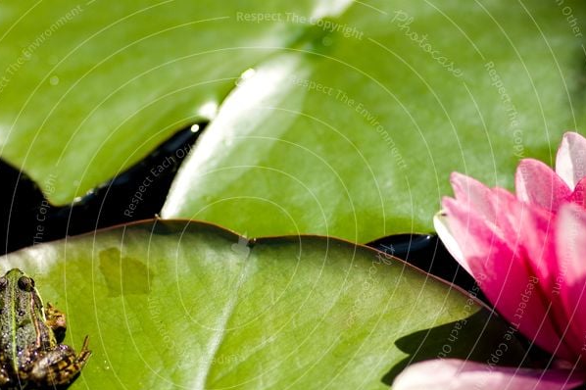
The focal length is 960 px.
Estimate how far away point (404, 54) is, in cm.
38.9
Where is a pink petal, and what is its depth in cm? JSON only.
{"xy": [480, 386], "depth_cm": 30.4}
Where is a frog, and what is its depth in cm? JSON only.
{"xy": [15, 343], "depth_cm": 34.8}
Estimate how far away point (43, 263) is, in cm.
35.5
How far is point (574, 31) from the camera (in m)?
0.383
